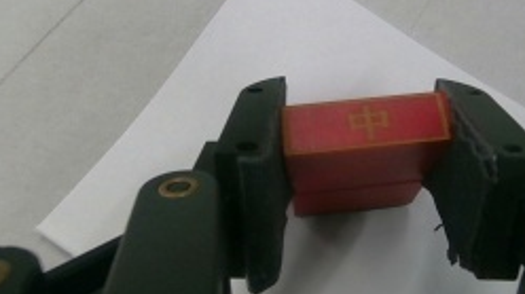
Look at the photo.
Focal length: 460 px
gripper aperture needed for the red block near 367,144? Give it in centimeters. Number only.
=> 3.4
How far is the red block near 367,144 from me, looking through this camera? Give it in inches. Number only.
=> 3.7
